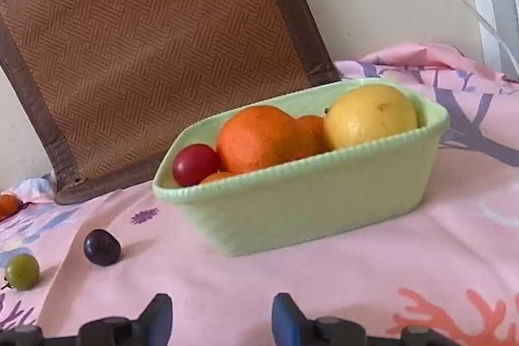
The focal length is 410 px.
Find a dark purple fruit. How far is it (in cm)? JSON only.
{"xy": [103, 249], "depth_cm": 27.1}
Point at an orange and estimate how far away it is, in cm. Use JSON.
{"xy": [260, 136], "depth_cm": 23.3}
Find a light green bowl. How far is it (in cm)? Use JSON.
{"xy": [351, 188], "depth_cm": 20.1}
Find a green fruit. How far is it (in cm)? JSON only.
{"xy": [21, 269], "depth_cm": 27.4}
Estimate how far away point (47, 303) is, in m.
0.237
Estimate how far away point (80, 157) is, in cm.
52.7
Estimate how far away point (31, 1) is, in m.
0.434
